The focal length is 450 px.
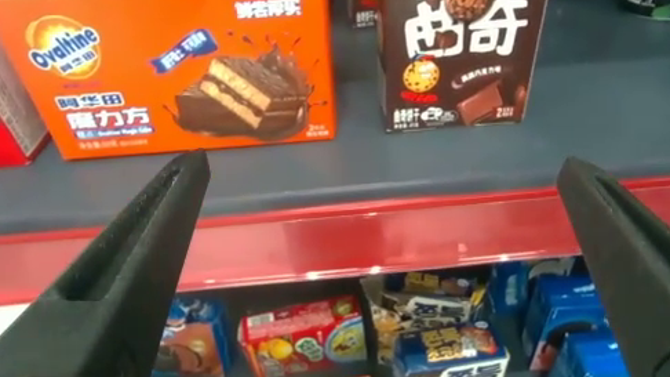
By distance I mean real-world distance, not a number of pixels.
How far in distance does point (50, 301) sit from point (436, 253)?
0.661ft

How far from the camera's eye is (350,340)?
570 mm

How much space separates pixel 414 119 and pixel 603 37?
0.249m

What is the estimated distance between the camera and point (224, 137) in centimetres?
28.0

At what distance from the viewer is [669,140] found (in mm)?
273

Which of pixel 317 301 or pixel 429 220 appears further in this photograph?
pixel 317 301

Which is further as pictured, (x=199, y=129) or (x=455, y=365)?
(x=455, y=365)

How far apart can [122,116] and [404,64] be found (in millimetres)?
168

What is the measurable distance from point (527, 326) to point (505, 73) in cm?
42.0

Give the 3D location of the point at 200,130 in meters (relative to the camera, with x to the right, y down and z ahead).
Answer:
(-0.081, -0.035, 0.277)

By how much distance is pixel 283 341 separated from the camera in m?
0.552

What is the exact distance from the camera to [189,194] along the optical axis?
0.370 feet

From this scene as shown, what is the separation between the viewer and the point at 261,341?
54.7 cm

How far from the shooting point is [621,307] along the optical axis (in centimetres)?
9.5

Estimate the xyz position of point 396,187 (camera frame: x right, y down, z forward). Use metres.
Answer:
(0.034, -0.001, 0.251)

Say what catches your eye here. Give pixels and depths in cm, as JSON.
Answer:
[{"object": "brown box", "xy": [466, 31], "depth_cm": 25.5}, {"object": "orange box", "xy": [168, 58], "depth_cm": 24.9}]

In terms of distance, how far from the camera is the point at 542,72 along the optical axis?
0.356m

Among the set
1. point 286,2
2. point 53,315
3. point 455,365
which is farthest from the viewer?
point 455,365
